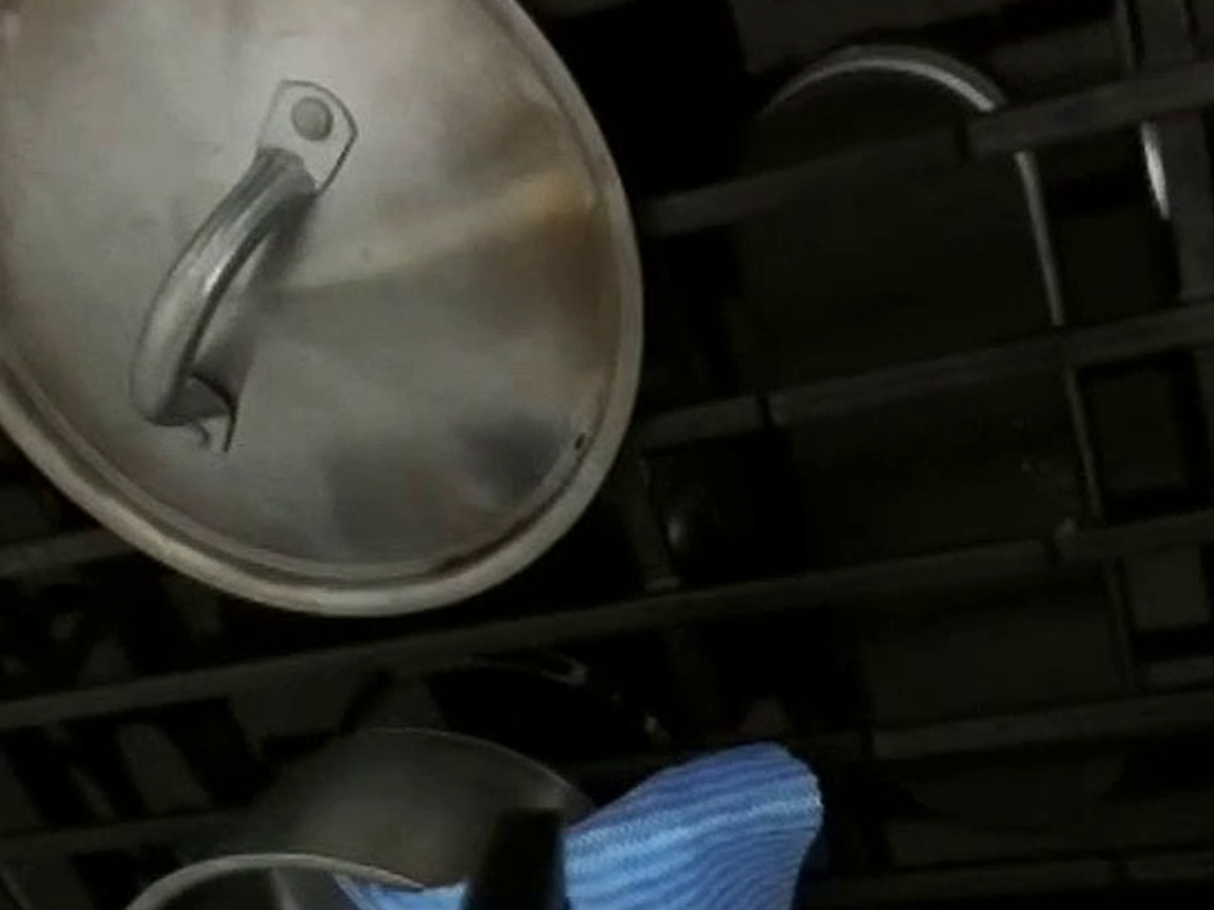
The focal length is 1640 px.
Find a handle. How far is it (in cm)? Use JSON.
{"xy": [190, 344], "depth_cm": 36.9}
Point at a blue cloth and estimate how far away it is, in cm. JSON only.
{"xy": [686, 850], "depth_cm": 39.3}
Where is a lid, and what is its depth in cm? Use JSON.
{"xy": [271, 221], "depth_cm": 37.1}
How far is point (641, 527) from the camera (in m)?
0.43
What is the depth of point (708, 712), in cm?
46.0
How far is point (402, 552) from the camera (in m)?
0.45
